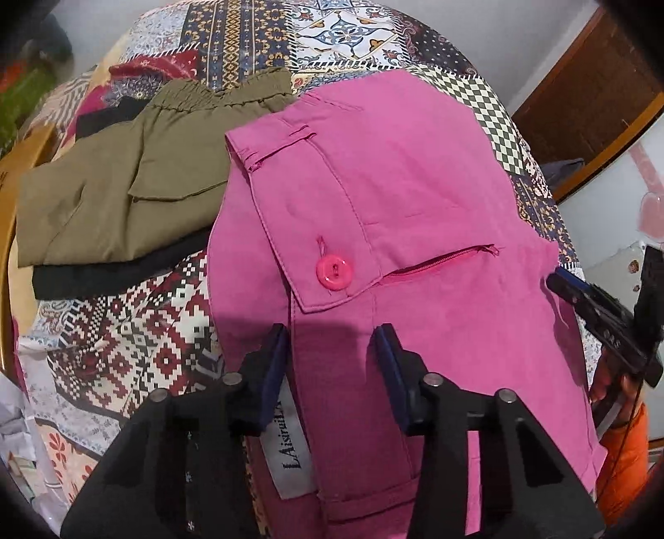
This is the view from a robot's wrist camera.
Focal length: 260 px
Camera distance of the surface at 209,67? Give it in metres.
0.261
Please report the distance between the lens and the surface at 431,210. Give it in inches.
5.2
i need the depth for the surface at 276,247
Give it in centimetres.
11.4
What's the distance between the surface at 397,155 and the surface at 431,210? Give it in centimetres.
3.8
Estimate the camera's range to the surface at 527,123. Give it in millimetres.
1368
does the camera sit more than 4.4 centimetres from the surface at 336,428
Yes
